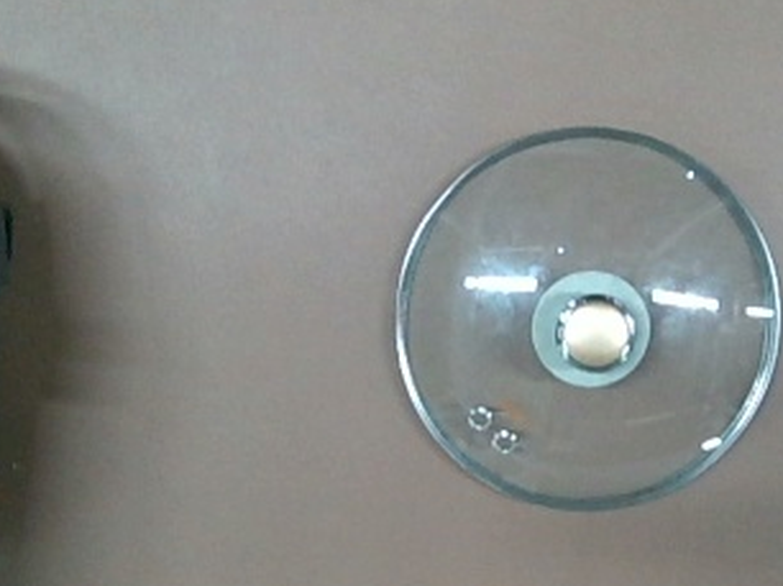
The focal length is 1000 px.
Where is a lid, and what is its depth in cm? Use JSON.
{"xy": [587, 318], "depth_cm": 57.6}
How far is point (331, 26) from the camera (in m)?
0.610
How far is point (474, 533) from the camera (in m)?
0.647
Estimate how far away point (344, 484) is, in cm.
64.3
